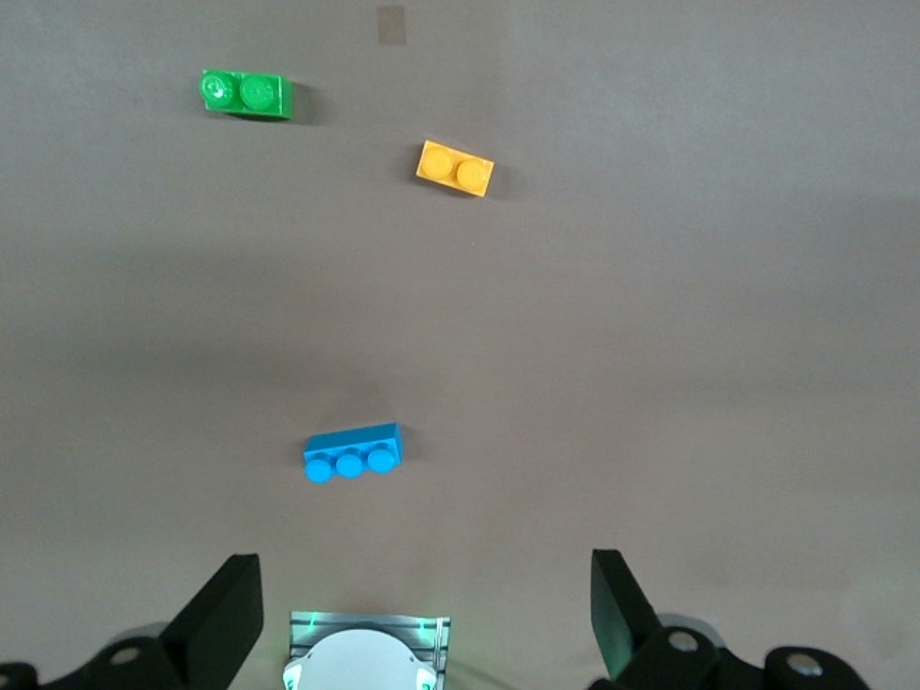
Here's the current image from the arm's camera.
If the robot picked up the green brick at 245,95, which horizontal direction would it need to carry it to reach the yellow block at 456,167? right
Please indicate whether the blue brick at 354,452 is to the left or right of the robot's gripper in the image. left
Determine whether the blue brick at 354,452 is down or up from the green brick at 245,95 in the image. down
Which way in the image, up or down, should the robot move the blue brick at 354,452 to put it at the yellow block at 456,167? up
